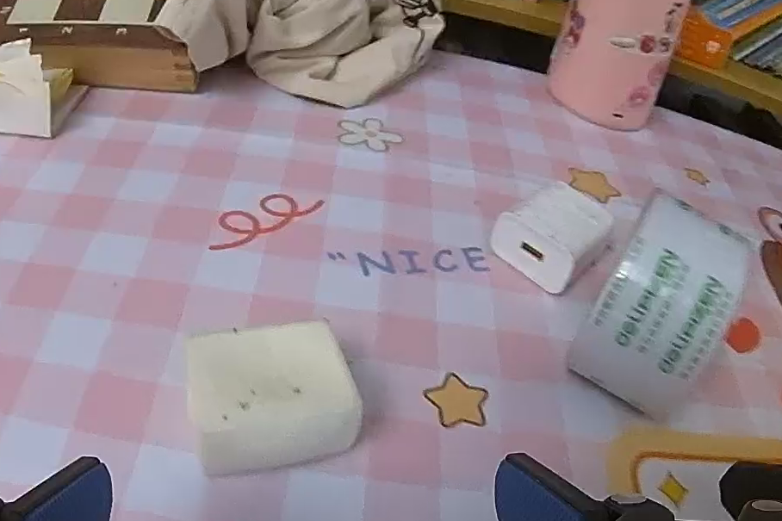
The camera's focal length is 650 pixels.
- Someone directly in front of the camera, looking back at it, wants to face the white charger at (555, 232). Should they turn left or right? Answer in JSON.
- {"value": "left"}
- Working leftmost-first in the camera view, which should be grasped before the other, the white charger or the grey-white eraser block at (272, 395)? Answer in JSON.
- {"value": "the grey-white eraser block"}
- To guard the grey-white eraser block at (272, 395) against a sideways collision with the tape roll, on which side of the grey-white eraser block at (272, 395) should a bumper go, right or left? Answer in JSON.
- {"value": "right"}
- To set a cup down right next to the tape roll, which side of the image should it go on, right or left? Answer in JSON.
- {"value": "right"}
